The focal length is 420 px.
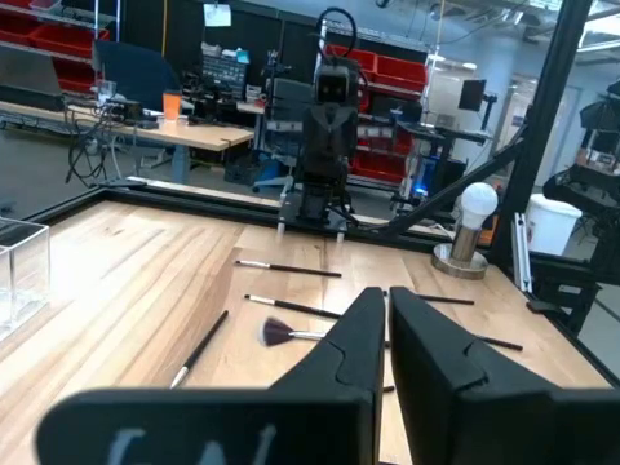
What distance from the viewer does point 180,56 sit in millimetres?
3866

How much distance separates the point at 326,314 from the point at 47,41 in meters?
4.320

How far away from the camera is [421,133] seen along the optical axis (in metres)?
3.791

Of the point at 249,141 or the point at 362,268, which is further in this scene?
the point at 249,141

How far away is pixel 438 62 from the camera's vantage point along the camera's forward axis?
418.4cm

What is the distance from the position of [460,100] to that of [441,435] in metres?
4.288

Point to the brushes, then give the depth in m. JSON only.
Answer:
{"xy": [451, 301], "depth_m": 0.586}

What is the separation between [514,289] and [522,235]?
0.360 ft

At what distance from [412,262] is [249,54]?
12.209 ft

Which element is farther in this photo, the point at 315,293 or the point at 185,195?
the point at 185,195

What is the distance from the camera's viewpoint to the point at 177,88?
8.629 ft

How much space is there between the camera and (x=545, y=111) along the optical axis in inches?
26.77

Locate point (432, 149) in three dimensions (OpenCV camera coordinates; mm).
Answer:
(1161, -791, 3883)

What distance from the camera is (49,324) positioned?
1.333 ft

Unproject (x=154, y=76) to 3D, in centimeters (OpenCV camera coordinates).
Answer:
(-92.2, -93.1, 259.9)

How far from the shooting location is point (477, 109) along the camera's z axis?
12.383ft

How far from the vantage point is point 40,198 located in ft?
9.207
